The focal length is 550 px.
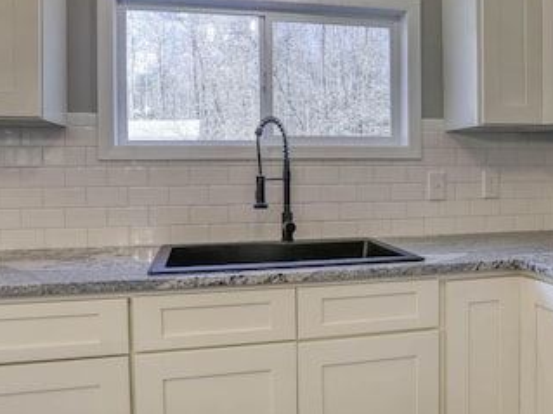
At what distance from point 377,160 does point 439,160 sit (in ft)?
0.91

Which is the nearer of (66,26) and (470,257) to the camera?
(470,257)

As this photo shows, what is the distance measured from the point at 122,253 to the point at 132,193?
10.6 inches

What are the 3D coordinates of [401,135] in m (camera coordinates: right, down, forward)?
(0.53, -0.30, 2.29)

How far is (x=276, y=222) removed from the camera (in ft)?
7.14

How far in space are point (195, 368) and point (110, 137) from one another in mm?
943

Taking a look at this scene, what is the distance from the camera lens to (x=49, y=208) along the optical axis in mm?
2041

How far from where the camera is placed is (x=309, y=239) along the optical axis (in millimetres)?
2155

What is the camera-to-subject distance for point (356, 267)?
1.59m

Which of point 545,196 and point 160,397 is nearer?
point 160,397

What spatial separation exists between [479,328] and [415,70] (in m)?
1.11

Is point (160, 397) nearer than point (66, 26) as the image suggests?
Yes

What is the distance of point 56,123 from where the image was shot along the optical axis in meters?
1.92

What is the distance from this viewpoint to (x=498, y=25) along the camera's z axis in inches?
76.2

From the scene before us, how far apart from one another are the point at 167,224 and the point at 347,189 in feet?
2.35

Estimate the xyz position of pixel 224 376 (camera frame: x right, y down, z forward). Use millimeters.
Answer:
(-138, 467, 1561)

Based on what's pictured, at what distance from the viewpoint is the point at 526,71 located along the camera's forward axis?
1961 mm

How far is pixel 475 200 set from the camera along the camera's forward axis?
7.53 ft

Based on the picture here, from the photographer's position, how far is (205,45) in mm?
2194

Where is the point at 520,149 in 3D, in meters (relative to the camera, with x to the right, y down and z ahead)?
(1.07, -0.25, 2.31)

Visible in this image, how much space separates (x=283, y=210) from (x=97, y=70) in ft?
2.80
